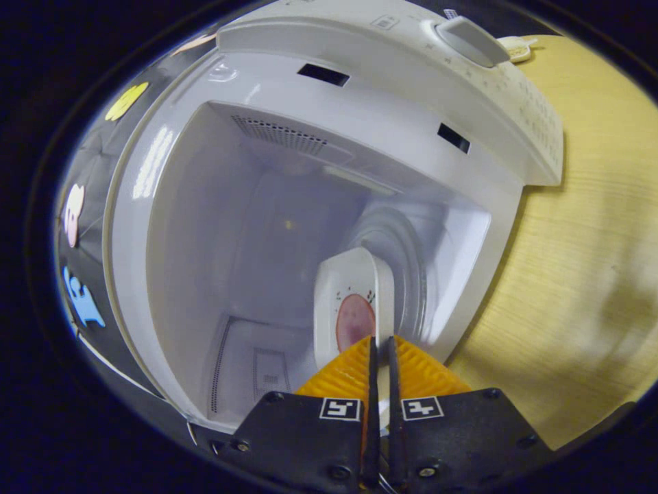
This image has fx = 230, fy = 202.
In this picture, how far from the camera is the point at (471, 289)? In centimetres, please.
around 12.5 centimetres
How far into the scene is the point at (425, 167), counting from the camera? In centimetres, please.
around 9.8 centimetres
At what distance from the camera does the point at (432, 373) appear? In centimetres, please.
around 8.1 centimetres
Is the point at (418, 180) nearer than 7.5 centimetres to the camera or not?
no
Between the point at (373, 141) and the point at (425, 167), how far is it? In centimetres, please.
around 3.1 centimetres
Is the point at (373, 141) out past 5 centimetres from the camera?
yes
